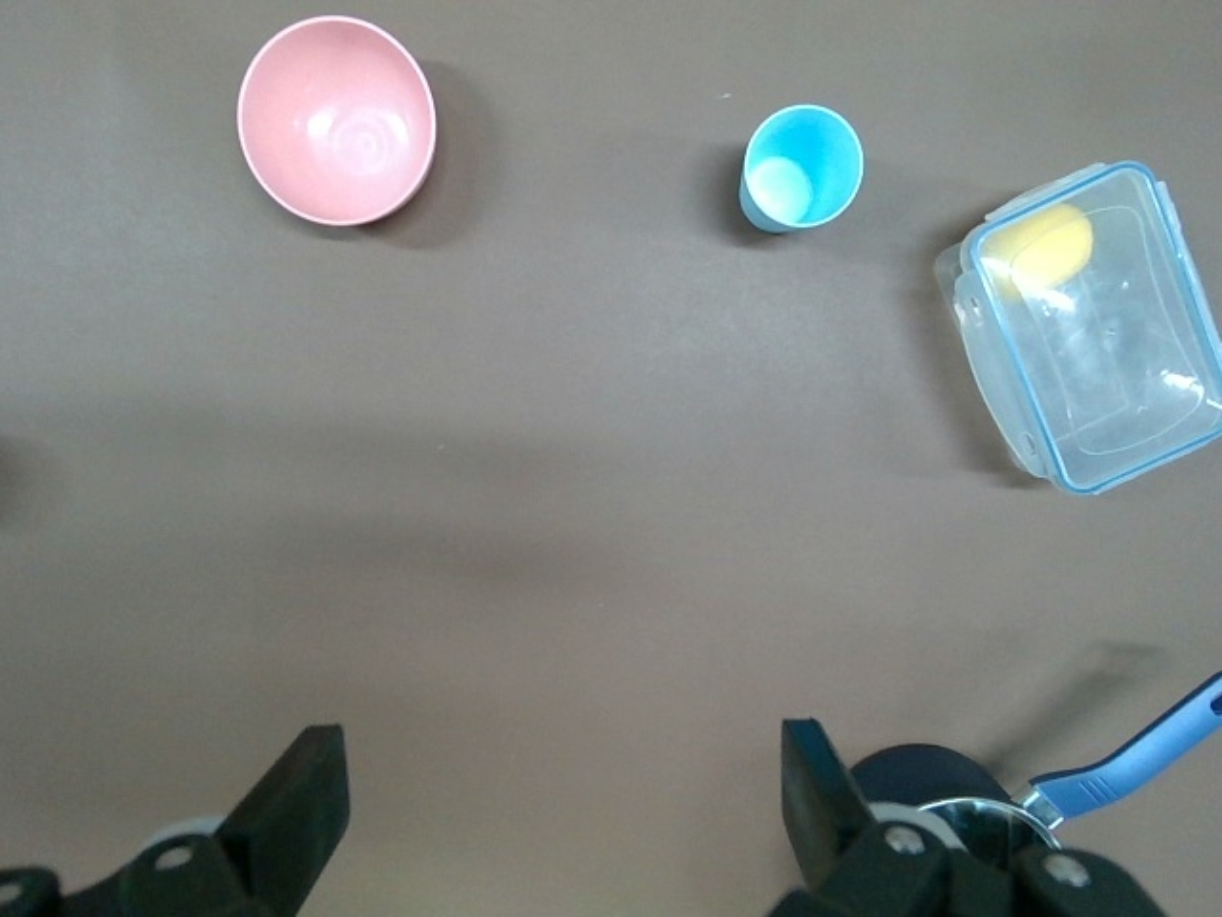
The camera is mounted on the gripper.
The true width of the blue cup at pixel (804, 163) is 83 mm.
